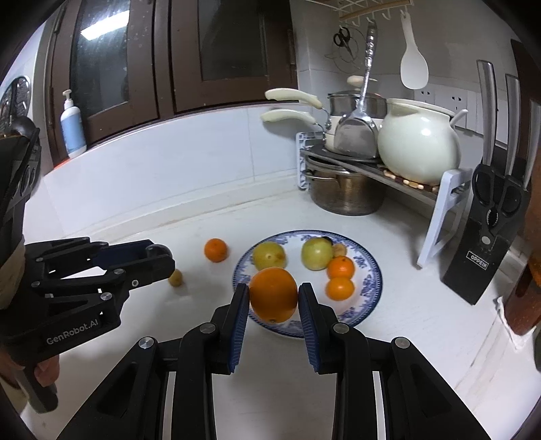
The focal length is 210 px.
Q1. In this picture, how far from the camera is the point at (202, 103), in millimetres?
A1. That's 433 mm.

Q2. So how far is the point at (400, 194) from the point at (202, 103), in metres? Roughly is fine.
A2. I'd say 0.57 m.

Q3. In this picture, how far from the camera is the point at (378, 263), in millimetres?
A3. Roughly 313 mm from the viewpoint.

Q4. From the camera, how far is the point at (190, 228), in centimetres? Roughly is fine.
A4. 45 cm.

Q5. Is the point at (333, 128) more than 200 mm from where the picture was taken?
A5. Yep.

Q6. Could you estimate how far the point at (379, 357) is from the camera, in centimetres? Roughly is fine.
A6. Maybe 6 cm.

